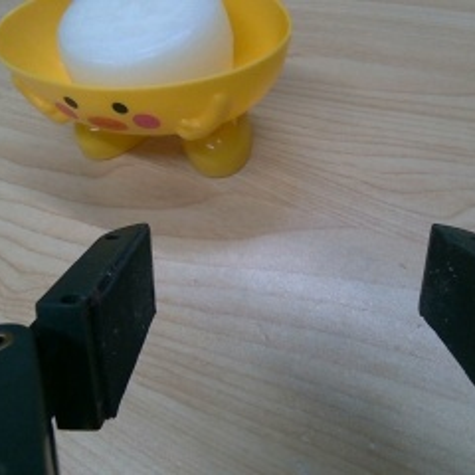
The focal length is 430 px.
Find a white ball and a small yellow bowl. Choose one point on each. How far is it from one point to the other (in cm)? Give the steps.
White ball: at (131, 42), depth ≈ 14.8 cm
Small yellow bowl: at (192, 109), depth ≈ 15.2 cm
Gap in the image plane ≈ 3.0 cm
Depth gap = 15.2 − 14.8 = 0.4 cm
Straight-line distance = √(gap in the image plane² + depth gap²) = √(3.0² + 0.4²) = 3.0 cm
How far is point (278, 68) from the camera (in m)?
0.154
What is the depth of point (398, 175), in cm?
18.0
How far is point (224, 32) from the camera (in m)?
0.160
